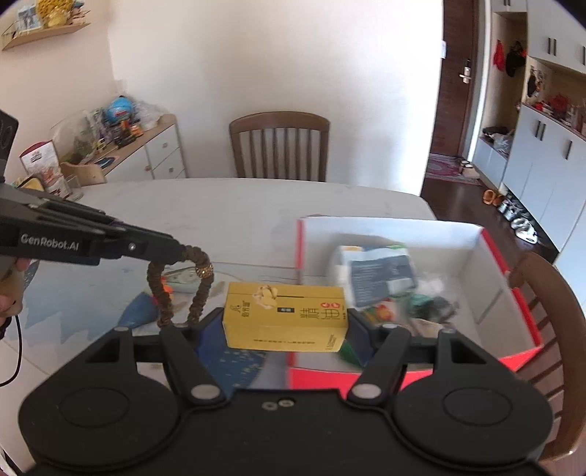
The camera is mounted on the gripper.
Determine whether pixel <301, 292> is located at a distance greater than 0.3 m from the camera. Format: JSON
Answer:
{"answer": false}
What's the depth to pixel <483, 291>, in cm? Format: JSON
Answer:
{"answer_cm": 31.5}
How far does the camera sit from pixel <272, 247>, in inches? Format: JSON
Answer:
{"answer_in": 18.9}
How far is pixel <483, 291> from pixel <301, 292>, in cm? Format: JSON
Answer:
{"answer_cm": 33.0}
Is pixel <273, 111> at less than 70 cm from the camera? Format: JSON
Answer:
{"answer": false}
